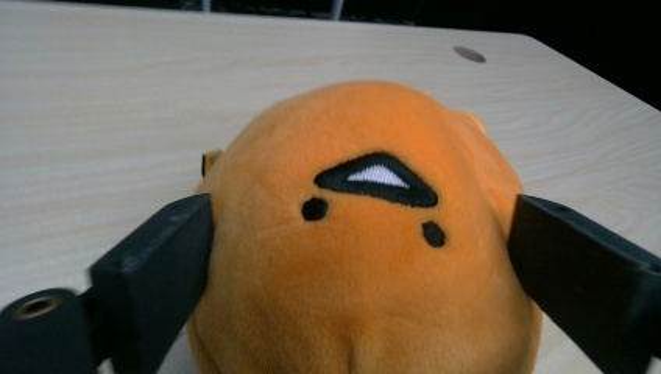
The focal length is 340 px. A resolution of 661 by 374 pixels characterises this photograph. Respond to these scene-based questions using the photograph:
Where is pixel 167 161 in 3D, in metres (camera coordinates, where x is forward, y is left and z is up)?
(0.210, 0.101, 0.016)

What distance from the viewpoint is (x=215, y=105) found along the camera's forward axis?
260 mm

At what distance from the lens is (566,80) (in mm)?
496

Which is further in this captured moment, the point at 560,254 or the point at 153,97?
the point at 153,97

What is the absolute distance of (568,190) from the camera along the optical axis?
0.29 m

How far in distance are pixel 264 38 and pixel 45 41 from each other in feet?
0.61

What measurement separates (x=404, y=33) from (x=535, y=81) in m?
0.19

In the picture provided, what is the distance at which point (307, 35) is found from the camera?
0.39 meters

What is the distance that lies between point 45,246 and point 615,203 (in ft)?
1.33

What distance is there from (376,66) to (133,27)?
0.24 metres

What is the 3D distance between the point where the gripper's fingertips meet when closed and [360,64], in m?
0.29

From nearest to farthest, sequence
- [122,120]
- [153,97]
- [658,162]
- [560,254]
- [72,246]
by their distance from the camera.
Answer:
1. [560,254]
2. [72,246]
3. [122,120]
4. [153,97]
5. [658,162]

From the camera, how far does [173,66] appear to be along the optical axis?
284 millimetres

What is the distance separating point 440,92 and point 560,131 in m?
0.14

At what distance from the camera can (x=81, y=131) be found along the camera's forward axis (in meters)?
0.21

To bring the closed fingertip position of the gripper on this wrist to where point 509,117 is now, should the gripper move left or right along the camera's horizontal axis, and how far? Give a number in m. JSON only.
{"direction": "right", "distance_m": 0.183}

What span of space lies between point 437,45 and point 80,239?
0.46 metres

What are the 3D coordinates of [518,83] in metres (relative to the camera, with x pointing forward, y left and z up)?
(0.441, -0.246, 0.137)

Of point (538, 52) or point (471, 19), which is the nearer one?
point (538, 52)

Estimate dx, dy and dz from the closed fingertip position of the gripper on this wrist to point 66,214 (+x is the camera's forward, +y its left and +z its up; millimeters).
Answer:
(56, 143, -6)

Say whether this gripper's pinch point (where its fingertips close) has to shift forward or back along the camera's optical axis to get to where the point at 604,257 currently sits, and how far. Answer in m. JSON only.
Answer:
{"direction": "back", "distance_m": 0.048}

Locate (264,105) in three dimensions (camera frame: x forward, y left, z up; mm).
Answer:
(275, 54, 67)

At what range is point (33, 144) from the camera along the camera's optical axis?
0.20 m

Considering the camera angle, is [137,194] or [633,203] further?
[633,203]

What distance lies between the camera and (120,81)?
0.25m

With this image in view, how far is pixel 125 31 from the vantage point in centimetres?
30.5

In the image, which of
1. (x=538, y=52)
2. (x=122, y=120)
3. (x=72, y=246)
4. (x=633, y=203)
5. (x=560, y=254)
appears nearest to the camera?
(x=560, y=254)
